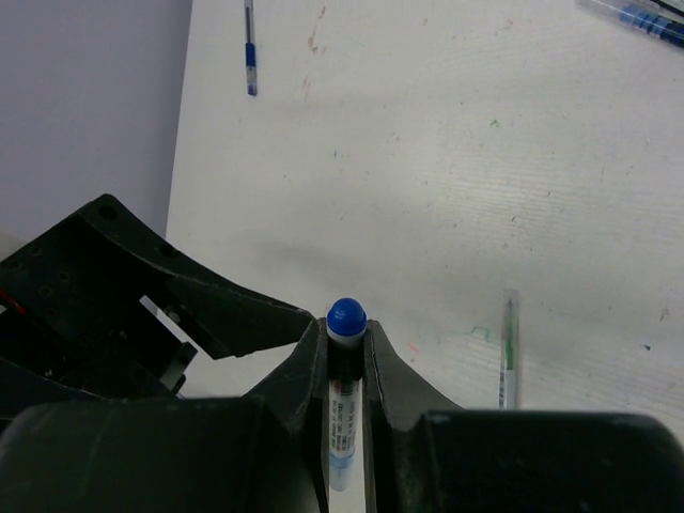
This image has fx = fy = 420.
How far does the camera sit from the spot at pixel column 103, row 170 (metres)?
The distance between the lens and the spot at pixel column 103, row 170 is 0.618 metres.

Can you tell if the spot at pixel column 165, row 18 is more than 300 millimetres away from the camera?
Yes.

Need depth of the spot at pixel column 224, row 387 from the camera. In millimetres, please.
The z-distance from the camera to the spot at pixel column 224, row 387 is 524 millimetres.

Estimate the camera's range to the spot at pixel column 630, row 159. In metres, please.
The estimated depth of the spot at pixel column 630, row 159 from the camera is 0.237 metres.

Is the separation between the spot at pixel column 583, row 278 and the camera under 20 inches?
Yes.

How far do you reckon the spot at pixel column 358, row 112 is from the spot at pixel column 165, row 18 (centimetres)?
Going straight from the spot at pixel column 358, row 112 to the spot at pixel column 165, row 18 covers 45.2 centimetres.

